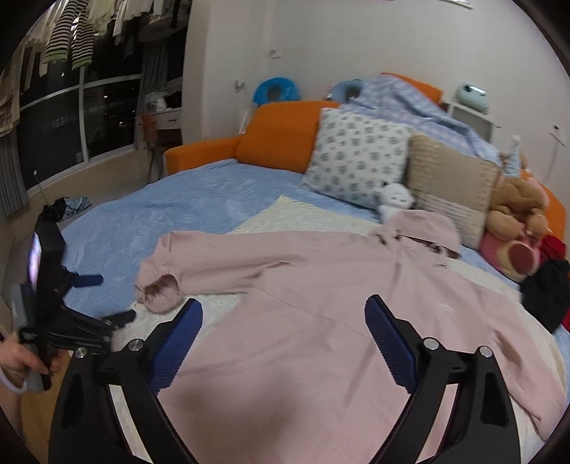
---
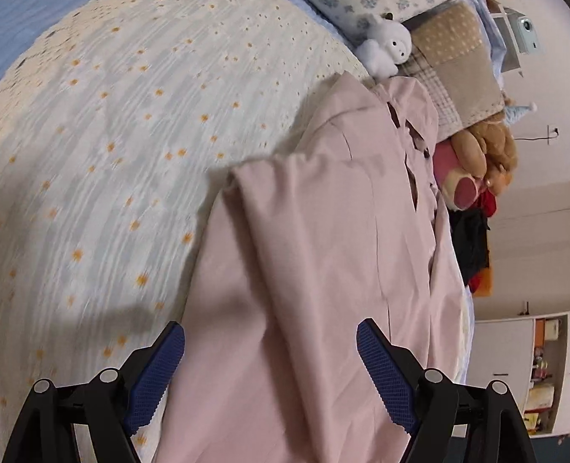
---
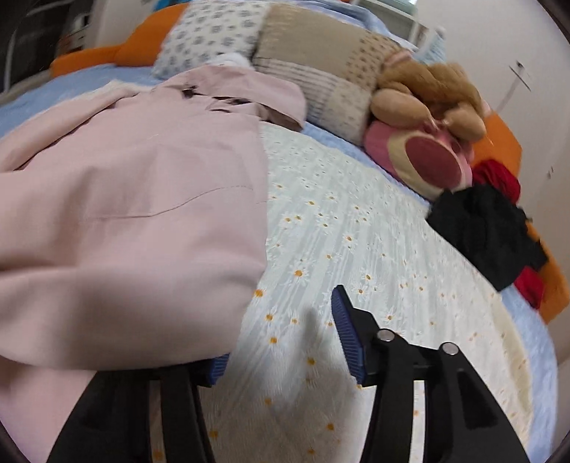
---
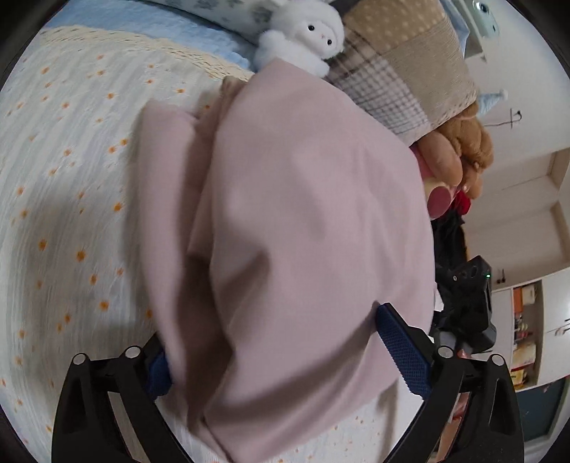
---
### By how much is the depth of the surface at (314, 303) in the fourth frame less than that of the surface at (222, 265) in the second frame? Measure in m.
0.060

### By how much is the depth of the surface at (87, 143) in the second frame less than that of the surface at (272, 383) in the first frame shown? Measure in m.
0.148

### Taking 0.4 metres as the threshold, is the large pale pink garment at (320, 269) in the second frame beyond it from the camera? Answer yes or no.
No.

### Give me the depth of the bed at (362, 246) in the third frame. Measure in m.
0.209

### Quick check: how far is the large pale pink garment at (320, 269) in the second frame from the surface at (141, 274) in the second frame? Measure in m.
0.116

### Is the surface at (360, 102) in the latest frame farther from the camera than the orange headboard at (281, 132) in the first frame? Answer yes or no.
No.

